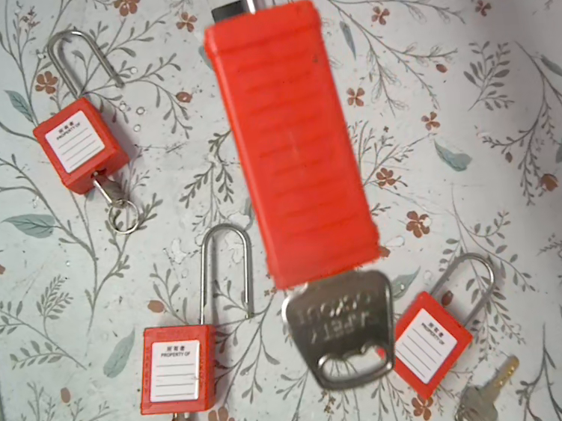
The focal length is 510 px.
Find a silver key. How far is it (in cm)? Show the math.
Location: (342, 339)
Edge pixels: (296, 345), (393, 318)
Apparent size = sqrt((393 - 296)**2 + (345 - 318)**2) = 101 px
Physical size ~ 2.0 cm
Depth = focal length * physical size / apparent size = 510 * 2.0 / 101 = 10.1 cm
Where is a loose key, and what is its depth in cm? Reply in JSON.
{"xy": [483, 401], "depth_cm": 30.4}
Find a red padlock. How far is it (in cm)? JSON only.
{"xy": [291, 152], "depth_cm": 8.7}
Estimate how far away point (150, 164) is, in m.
0.339
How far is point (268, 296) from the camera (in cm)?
32.0
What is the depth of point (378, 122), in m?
0.348
